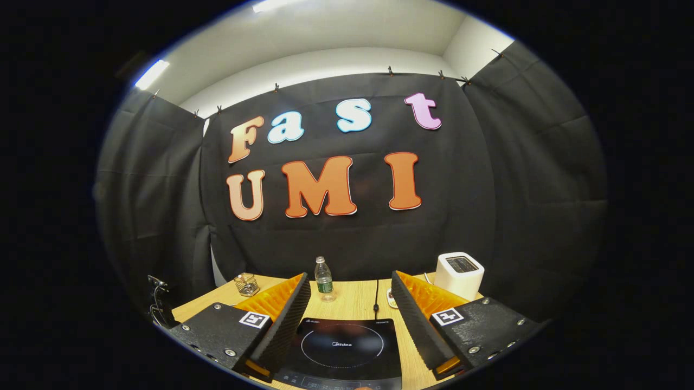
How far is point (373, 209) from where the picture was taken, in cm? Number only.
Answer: 75.5
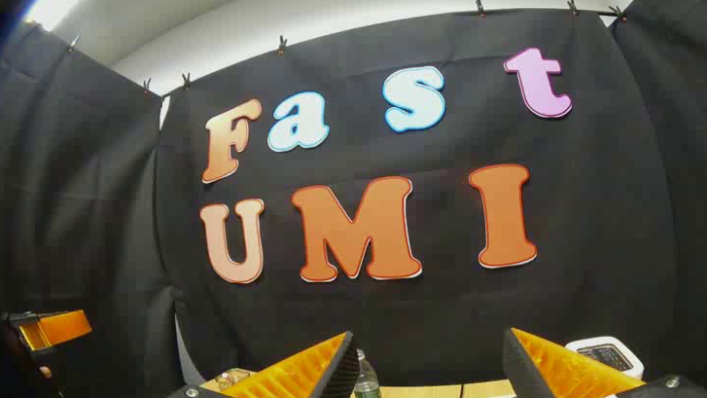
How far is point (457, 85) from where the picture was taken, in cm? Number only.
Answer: 80.8
